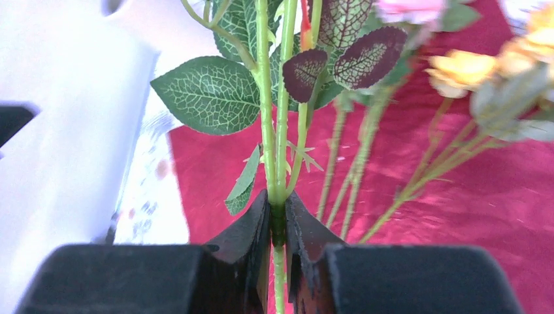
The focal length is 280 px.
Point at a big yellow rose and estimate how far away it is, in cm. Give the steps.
Position in the image: (462, 69)
Edges: (455, 49), (469, 90)
Size in the image = √((469 − 455)² + (90 − 49)²) = 43 px
Physical size ≈ 4.7 cm
Distance from the camera = focal length × physical size ÷ size in the image = 280 × 4.7 ÷ 43 = 30.6 cm
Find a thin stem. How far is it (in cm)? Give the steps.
Position in the image: (341, 114)
Edges: (324, 212), (342, 95)
Size in the image = √((342 − 324)² + (212 − 95)²) = 118 px
Physical size ≈ 15.6 cm
Distance from the camera = focal length × physical size ÷ size in the image = 280 × 15.6 ÷ 118 = 37.0 cm
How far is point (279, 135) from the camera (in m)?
0.107
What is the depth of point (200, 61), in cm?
11.1
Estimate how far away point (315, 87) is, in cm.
10.1
